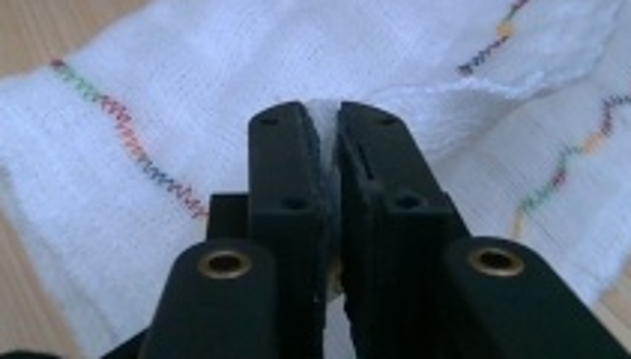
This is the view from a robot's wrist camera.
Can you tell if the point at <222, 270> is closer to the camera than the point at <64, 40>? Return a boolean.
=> true
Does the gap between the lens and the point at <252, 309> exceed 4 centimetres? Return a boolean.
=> true
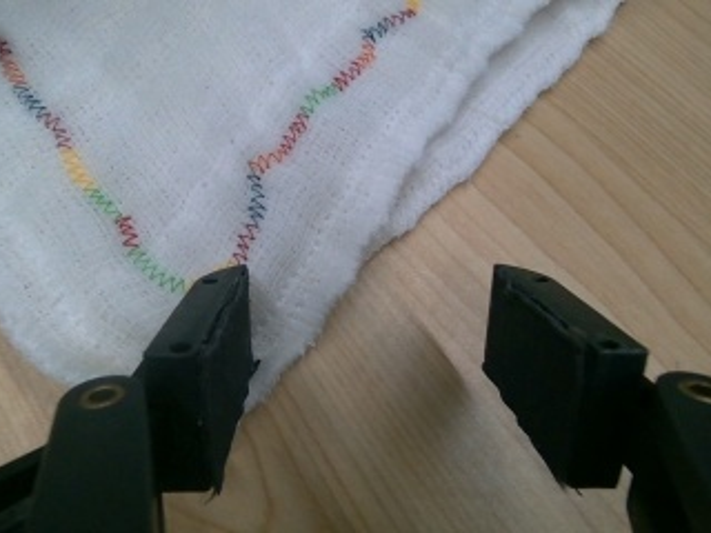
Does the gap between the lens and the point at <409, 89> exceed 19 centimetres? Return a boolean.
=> false
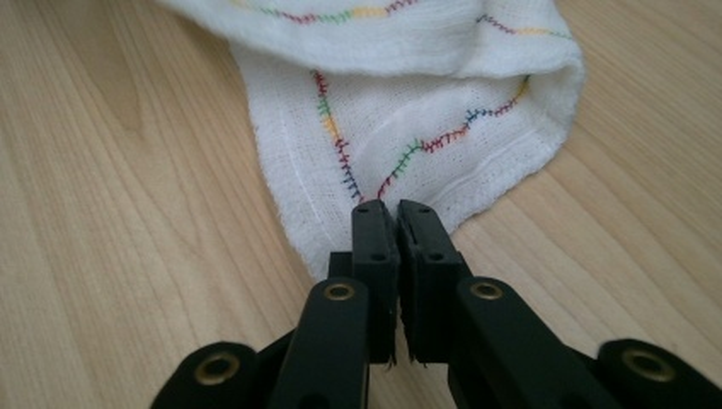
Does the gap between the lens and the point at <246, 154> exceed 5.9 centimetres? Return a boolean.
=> true
